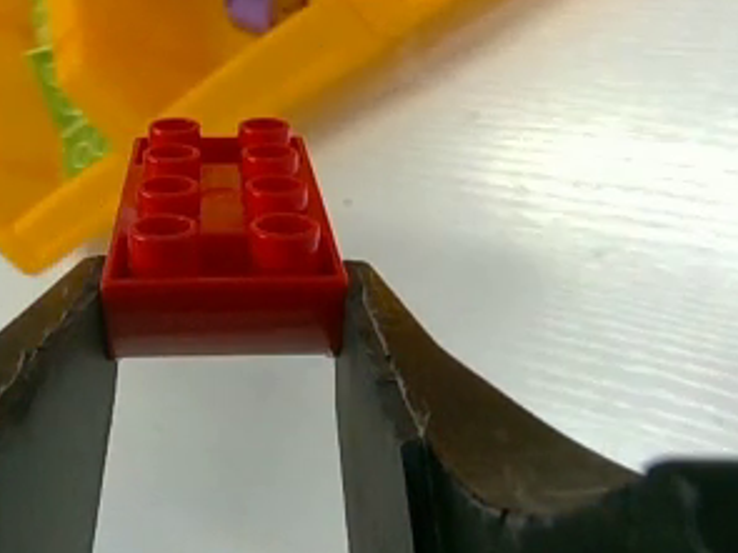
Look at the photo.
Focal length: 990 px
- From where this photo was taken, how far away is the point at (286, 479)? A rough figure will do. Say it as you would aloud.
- forty centimetres
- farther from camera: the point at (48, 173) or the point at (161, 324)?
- the point at (48, 173)
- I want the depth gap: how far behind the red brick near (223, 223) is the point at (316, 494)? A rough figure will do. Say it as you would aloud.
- twenty-four centimetres
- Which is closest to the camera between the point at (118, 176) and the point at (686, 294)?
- the point at (686, 294)
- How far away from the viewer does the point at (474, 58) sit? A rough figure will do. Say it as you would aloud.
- thirty-six centimetres
